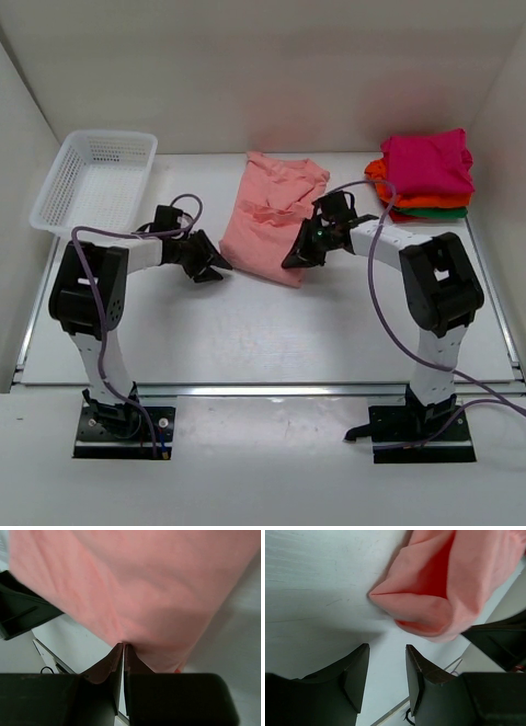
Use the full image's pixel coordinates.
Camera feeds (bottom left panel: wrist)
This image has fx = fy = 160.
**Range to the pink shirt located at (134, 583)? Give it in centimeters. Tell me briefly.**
Approximately 12.5cm.

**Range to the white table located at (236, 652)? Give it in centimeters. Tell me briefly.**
Approximately 12.0cm.

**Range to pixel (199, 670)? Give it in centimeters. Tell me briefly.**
Approximately 15.2cm.

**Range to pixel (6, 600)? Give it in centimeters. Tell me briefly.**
Approximately 23.1cm.

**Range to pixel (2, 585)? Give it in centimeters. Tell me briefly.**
Approximately 22.7cm.

